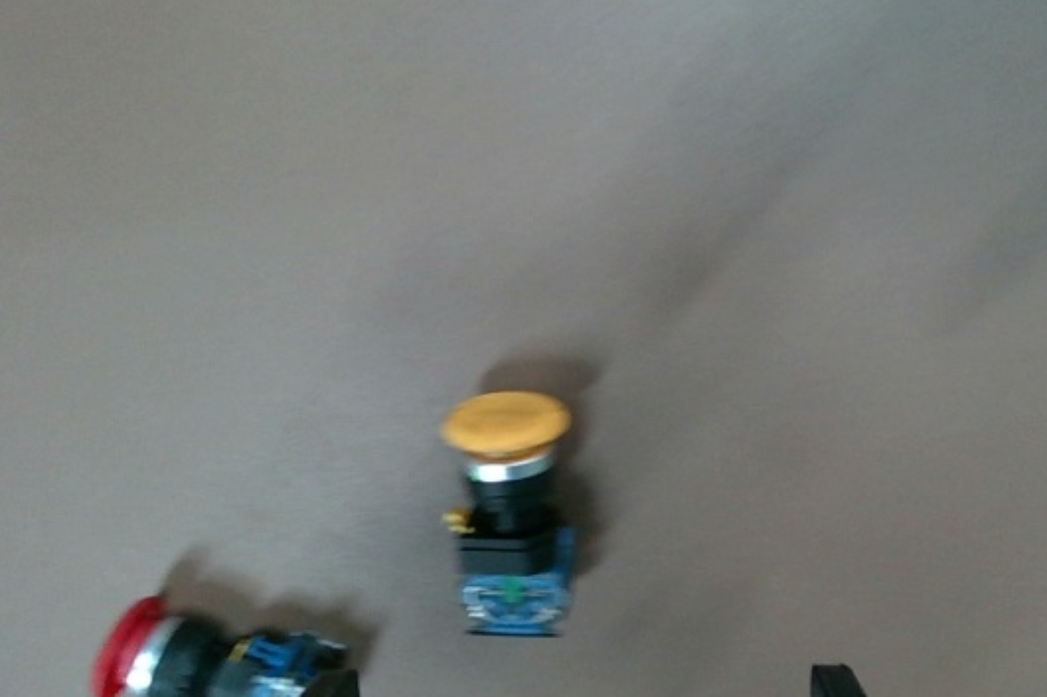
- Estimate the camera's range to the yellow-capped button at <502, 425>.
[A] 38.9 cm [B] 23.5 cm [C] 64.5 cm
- [B] 23.5 cm
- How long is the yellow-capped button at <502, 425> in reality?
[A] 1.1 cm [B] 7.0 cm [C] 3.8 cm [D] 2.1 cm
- [C] 3.8 cm
